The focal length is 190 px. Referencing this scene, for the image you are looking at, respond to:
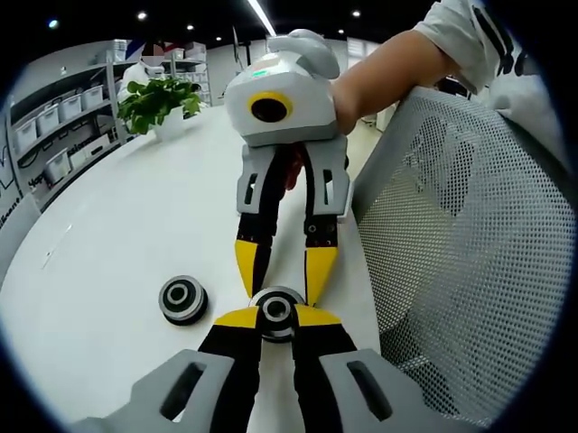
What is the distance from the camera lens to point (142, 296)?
0.141m

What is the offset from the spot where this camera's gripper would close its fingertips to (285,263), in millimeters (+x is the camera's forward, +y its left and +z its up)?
(62, 2, 17)

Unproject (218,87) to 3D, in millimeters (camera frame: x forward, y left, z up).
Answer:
(4027, 1786, 3557)

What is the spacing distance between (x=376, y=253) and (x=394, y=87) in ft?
0.708

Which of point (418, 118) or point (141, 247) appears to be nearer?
point (418, 118)

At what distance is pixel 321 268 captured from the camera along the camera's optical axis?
0.132m

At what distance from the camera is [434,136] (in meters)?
0.144

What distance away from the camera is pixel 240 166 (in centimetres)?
34.6

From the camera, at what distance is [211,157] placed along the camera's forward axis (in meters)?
0.399

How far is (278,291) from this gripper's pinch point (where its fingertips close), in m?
0.021

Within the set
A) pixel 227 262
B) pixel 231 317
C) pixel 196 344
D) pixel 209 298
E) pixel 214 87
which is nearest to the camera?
pixel 231 317

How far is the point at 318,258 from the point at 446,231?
4.83 inches

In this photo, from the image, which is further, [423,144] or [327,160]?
[423,144]

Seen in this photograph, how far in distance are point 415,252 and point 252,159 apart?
0.585ft

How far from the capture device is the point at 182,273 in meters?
0.166

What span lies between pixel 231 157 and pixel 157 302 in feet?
1.071

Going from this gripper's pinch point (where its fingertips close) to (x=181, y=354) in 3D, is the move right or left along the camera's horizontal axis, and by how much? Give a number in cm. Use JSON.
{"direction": "left", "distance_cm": 4.5}

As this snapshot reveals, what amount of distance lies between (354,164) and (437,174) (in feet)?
7.103

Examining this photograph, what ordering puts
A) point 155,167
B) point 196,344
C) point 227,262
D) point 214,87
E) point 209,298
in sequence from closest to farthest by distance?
point 196,344, point 209,298, point 227,262, point 155,167, point 214,87

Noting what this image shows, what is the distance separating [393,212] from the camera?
20.0 centimetres

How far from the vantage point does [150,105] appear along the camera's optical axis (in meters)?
0.485

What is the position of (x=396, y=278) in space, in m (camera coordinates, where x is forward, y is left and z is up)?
(0.166, -0.116, -0.060)

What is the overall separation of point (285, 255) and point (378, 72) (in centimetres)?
25.0

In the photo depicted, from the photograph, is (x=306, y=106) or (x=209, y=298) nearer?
(x=306, y=106)

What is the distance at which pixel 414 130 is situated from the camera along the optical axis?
17.3 centimetres

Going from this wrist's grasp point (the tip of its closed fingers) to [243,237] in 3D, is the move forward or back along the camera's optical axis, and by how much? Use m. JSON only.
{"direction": "forward", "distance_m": 0.035}

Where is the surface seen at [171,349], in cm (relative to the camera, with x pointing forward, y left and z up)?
(10.7, 9.1, -10.5)
